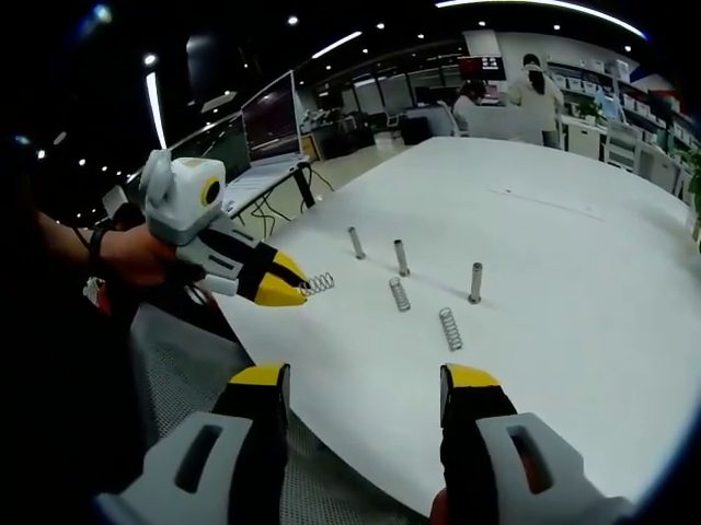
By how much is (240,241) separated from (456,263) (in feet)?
0.95

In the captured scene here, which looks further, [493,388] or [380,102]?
[380,102]

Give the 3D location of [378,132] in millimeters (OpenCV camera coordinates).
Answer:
(435, -3150, 4773)

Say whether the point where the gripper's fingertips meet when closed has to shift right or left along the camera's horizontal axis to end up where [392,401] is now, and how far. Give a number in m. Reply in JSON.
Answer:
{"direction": "right", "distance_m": 0.029}

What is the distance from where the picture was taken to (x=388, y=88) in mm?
4161

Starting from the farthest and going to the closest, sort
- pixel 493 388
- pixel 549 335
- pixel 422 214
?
pixel 422 214 → pixel 549 335 → pixel 493 388

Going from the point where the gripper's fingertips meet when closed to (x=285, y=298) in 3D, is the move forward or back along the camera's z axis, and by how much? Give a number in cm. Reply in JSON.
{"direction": "forward", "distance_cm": 7.8}

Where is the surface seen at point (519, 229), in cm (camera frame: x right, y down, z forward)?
(28.7, -6.8, 34.1)

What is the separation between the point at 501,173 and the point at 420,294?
49.8 cm

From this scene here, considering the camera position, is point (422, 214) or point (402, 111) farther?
point (402, 111)

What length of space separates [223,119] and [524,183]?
6.51 metres

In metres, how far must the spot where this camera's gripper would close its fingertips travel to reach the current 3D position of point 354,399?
0.12

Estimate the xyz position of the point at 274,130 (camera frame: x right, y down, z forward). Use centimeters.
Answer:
(-23.8, -38.0, 53.3)

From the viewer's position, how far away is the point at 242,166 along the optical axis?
16.484 ft

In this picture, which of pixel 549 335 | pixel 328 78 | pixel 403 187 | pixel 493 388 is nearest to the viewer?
pixel 493 388

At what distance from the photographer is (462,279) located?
0.984 feet

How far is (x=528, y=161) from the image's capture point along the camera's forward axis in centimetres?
56.6

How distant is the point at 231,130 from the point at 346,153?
3.15m

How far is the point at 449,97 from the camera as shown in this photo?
370.8cm

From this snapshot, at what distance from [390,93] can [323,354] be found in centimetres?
576.9

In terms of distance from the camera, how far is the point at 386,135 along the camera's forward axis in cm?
468.2

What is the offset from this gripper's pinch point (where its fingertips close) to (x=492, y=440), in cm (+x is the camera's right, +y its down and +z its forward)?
(3.5, -1.1, -8.0)

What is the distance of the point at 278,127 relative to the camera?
0.52 meters

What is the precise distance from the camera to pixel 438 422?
0.17 metres

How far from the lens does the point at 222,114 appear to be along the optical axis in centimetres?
417.9

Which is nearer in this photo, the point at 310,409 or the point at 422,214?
the point at 310,409

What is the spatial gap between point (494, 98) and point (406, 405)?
3567 mm
